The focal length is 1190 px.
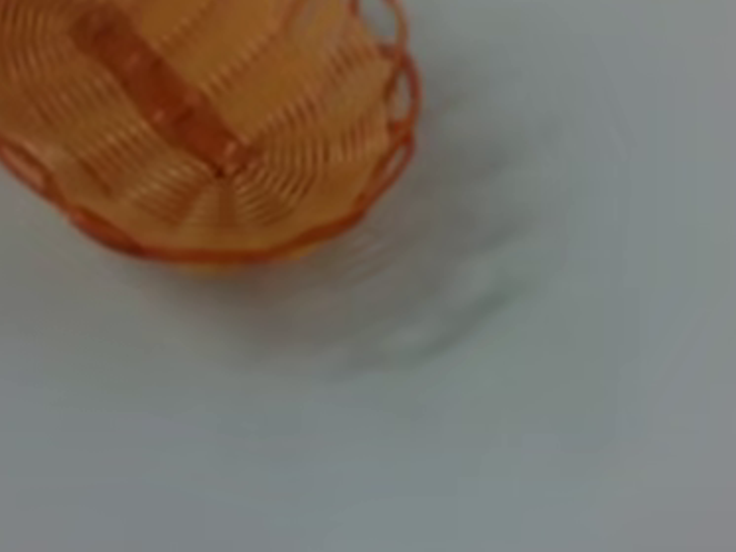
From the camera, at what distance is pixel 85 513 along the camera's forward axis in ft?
1.040

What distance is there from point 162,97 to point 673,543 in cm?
19.7

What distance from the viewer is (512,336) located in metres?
0.349

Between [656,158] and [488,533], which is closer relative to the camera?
[488,533]

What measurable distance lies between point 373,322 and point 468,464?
0.050 m

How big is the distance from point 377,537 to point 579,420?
66 millimetres

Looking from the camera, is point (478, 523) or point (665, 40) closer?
point (478, 523)

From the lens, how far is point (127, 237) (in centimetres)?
32.8

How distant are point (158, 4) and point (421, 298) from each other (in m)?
0.132

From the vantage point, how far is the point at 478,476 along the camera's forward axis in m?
0.329

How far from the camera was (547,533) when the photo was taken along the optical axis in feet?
1.059

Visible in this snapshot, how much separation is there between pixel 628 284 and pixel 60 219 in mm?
171

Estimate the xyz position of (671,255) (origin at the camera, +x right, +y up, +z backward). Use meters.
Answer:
(0.090, 0.006, -0.364)

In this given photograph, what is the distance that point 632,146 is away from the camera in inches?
15.05

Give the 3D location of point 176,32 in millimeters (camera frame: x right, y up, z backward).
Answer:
(-62, 79, -383)

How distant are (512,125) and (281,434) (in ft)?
0.417

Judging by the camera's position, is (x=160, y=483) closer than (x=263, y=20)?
Yes

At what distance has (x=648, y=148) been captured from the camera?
1.253ft

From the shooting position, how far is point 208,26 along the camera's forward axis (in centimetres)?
38.3

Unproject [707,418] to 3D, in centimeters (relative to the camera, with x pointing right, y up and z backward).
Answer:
(9.3, -3.9, -34.1)

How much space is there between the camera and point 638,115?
38.8 centimetres
